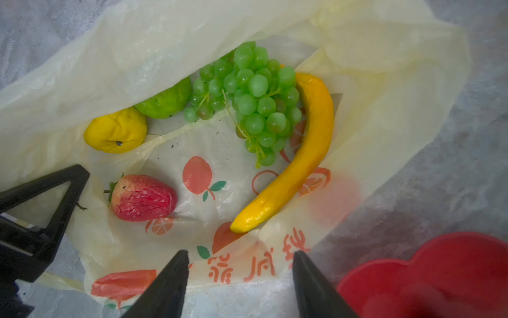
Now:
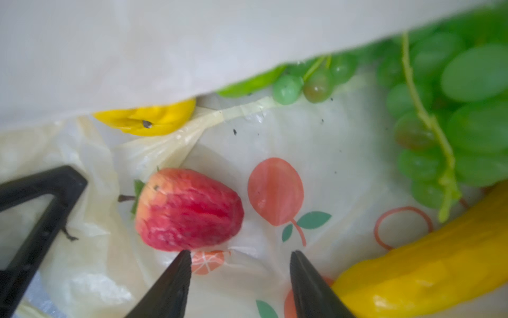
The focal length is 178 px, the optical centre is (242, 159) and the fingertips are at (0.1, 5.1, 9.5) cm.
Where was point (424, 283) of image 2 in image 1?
[261, 203]
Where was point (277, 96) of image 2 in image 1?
[186, 118]
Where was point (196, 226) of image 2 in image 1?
[148, 207]
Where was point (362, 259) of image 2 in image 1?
[247, 202]
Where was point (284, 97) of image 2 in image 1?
[188, 118]
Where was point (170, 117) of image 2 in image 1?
[132, 136]
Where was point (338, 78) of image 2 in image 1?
[215, 107]
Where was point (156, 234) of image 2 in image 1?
[125, 212]
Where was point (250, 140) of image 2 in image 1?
[181, 149]
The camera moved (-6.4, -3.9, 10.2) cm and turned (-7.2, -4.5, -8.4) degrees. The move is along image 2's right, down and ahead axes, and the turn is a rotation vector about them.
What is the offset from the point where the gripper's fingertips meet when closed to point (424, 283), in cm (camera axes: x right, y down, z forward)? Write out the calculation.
Same point in image 1: (261, 203)
Lens distortion: small
Without the rotation = (261, 203) rotated by (7.2, 4.5, 8.4) degrees = (270, 184)
Parallax in x = 270 − 424 = -154 px
Pixels from centre = 270 − 242 = 28 px
Depth = (focal length × move right − pixels from centre × move ahead) / parallax = (178 × (-6.4) − 28 × 10.2) / (-154) = (-1139.2 − 285.6) / (-154) = -1424.8 / (-154) = 9.3 cm
Right of the camera ≈ 9.5 cm
Down from the camera ≈ 6.1 cm
From the fingertips = (right, down, depth) − fingertips = (9.5, 6.1, 9.3) − (0.1, 5.1, 9.5) = (9.4, 1.0, -0.2) cm
Between the fingers? no
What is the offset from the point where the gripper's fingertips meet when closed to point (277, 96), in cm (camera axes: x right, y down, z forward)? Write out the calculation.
Same point in image 1: (186, 118)
Lens distortion: small
Without the rotation = (186, 118) rotated by (7.2, 4.5, 8.4) degrees = (207, 88)
Parallax in x = 207 − 277 = -70 px
Pixels from centre = 207 − 242 = -35 px
Depth = (focal length × move right − pixels from centre × move ahead) / parallax = (178 × (-6.4) − (-35) × 10.2) / (-70) = (-1139.2 − (-357)) / (-70) = -782.2 / (-70) = 11.2 cm
Right of the camera ≈ 2.2 cm
Down from the camera ≈ -3.7 cm
From the fingertips = (right, down, depth) − fingertips = (2.2, -3.7, 11.2) − (0.1, 5.1, 9.5) = (2.1, -8.8, 1.7) cm
Between the fingers? no
